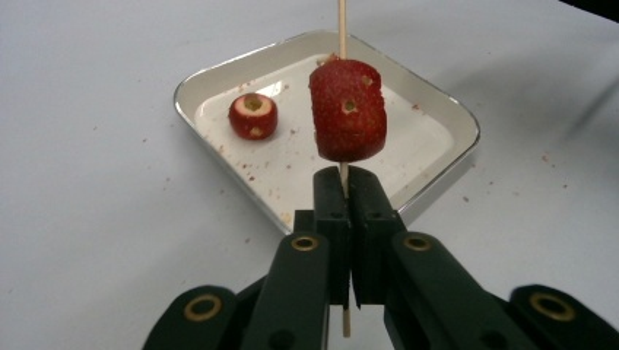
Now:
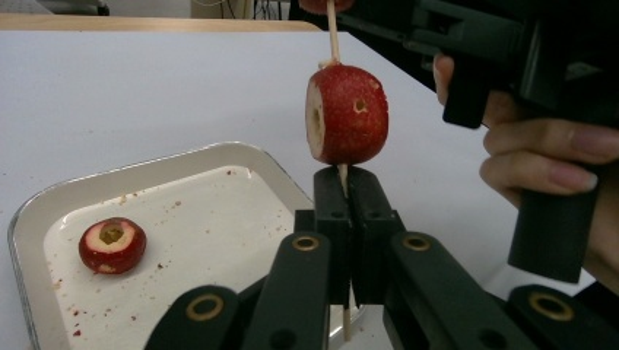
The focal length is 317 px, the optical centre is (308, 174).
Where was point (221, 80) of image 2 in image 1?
out of view
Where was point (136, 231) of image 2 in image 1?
[271, 101]
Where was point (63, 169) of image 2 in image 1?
[182, 72]
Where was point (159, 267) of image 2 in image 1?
[292, 132]
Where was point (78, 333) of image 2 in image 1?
[252, 178]
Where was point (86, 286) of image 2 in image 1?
[243, 149]
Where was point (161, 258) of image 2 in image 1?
[292, 125]
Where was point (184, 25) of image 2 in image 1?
out of view
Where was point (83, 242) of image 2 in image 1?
[234, 111]
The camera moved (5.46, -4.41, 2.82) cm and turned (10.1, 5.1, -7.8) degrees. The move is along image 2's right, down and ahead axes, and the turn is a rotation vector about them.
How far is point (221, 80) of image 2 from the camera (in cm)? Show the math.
In image 1: out of view, so can't triangulate
Estimated depth ≈ 33.8 cm
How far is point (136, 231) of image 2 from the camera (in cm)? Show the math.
In image 1: (271, 101)
Lens distortion: small
Without the rotation = (271, 101) rotated by (-10.1, -5.1, 7.8) degrees = (250, 151)
Disparity in x = 250 − 136 = 114 px
Pixels from centre = 250 − 308 = -58 px
Depth = (focal length × move right − pixels from centre × move ahead) / disparity = (317 × 5.46 − (-58) × 2.82) / 114 = (1730.82 − (-163.56)) / 114 = 1894.38 / 114 = 16.6 cm
